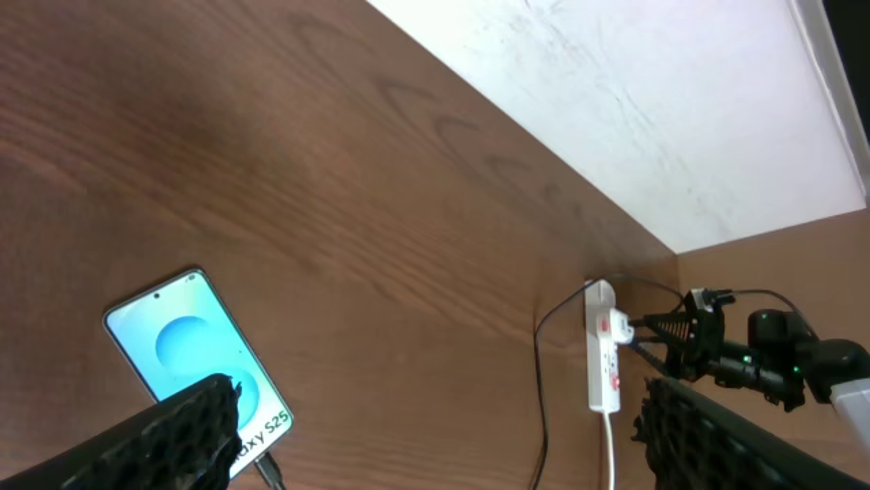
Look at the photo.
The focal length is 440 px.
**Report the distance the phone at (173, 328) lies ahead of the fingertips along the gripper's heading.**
approx. 7.1 in

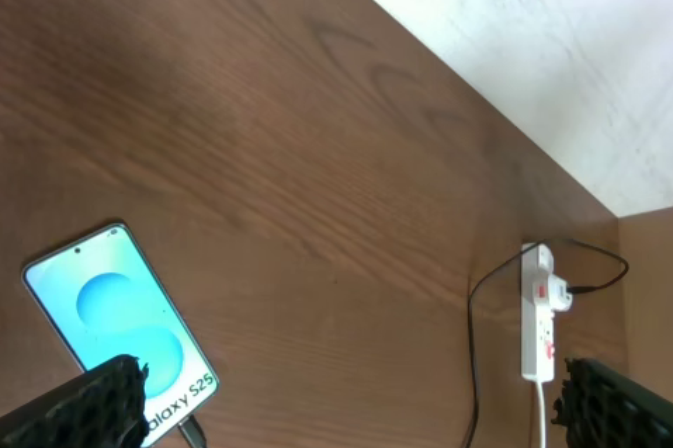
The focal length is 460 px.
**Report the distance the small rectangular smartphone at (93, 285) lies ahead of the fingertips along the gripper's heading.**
approx. 7.2 in

